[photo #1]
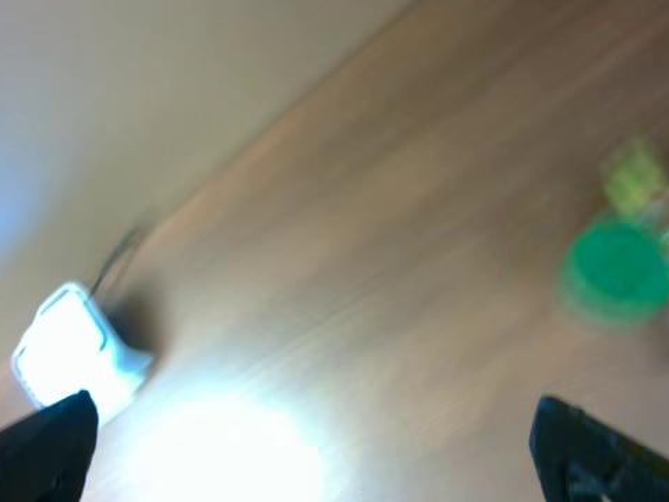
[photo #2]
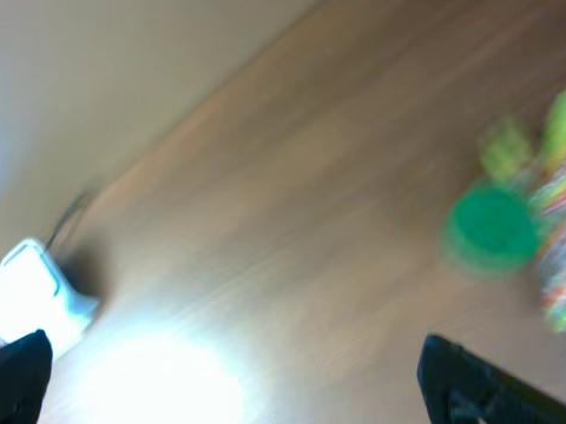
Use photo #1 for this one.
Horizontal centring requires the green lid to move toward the left.
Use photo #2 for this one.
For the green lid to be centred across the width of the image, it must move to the left.
